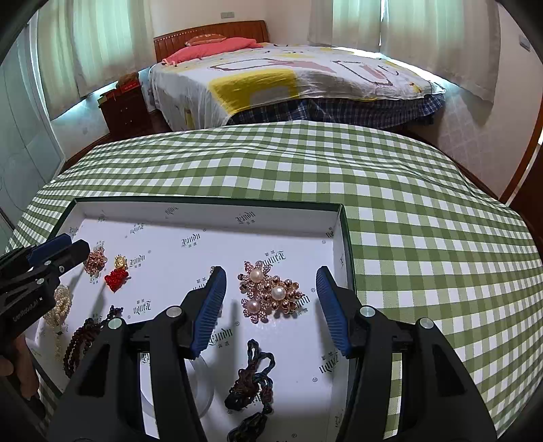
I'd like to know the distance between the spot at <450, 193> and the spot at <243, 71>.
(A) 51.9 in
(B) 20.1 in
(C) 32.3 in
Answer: B
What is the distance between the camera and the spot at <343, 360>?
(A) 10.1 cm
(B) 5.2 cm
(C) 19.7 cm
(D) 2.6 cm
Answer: A
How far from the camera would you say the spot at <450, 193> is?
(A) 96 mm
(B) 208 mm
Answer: B
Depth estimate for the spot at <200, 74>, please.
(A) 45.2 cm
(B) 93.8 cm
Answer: A
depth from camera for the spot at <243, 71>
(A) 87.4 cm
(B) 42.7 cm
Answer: B
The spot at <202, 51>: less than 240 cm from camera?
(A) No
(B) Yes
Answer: B
